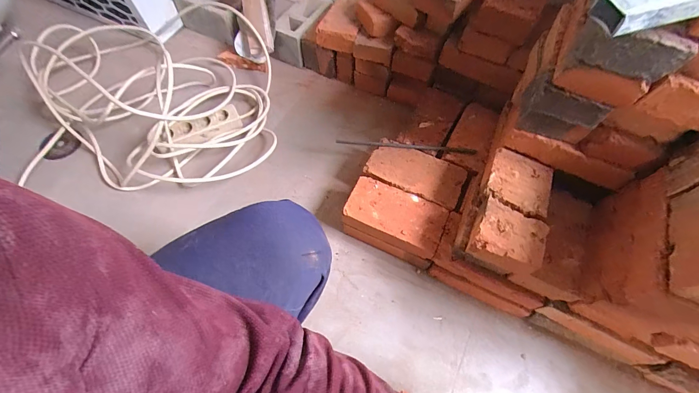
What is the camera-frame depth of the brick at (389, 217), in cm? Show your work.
Edges: (349, 195), (441, 237)
Physical size across the line of sight ~ 19.9 cm
Apparent size = sqrt((441 - 349)**2 + (237 - 195)**2) = 101 px
Focal length ~ 320 px
Depth = focal length * physical size / apparent size = 320 * 19.9 / 101 = 63.0 cm
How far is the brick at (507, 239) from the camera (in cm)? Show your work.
Edges: (474, 223), (544, 257)
Physical size across the line of sight ~ 12.4 cm
Apparent size = sqrt((544 - 474)**2 + (257 - 223)**2) = 78 px
Depth = focal length * physical size / apparent size = 320 * 12.4 / 78 = 50.9 cm
